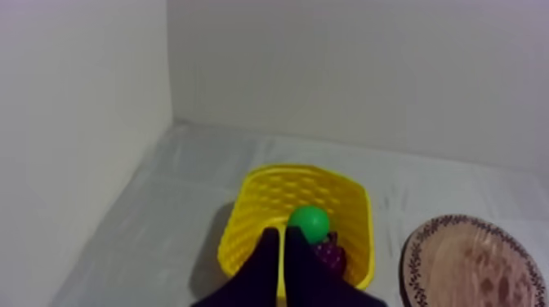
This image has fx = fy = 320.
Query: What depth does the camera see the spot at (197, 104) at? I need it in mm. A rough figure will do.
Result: 763
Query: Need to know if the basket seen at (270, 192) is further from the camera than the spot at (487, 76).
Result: no
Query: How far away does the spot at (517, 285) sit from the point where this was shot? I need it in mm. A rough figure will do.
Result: 407
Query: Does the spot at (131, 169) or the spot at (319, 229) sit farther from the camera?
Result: spot at (131, 169)
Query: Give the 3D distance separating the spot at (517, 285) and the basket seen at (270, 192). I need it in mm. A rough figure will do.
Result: 486
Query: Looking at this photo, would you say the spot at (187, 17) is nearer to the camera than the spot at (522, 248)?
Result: no
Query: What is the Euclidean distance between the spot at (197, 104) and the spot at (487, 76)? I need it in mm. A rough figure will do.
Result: 704
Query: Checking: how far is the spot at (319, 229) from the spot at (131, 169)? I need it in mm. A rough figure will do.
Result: 398
